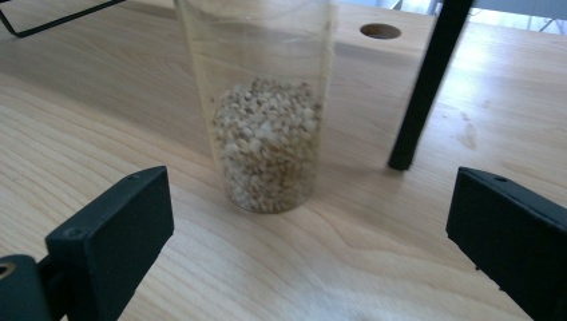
Query: From the camera's point of view, is pixel column 421, row 104 or pixel column 397, row 181 farther away?
Result: pixel column 397, row 181
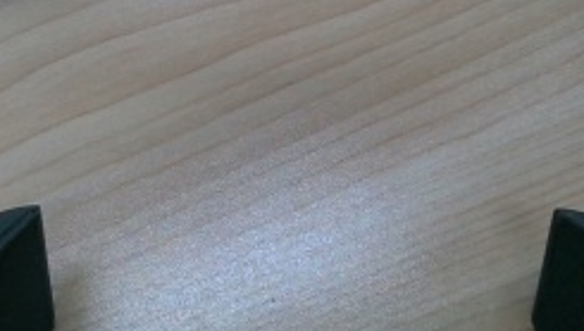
Query: From the camera's point of view, is pixel column 239, row 284 or pixel column 322, row 117 farther away?
Result: pixel column 322, row 117
